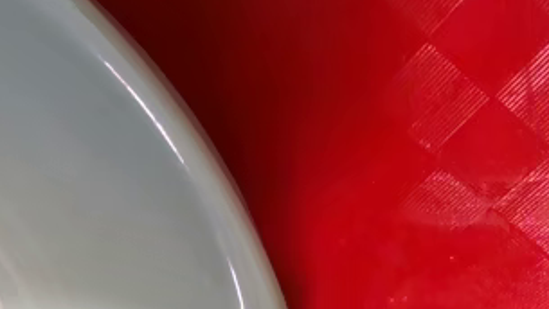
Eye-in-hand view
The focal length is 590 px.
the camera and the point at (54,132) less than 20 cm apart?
Yes.
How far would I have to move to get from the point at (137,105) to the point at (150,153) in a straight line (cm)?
About 0.8 cm.
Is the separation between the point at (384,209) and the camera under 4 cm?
No.
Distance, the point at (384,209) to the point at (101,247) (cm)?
About 5.2 cm.
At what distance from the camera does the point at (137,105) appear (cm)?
About 9.7 cm.
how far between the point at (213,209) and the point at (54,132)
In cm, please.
About 3.0 cm.
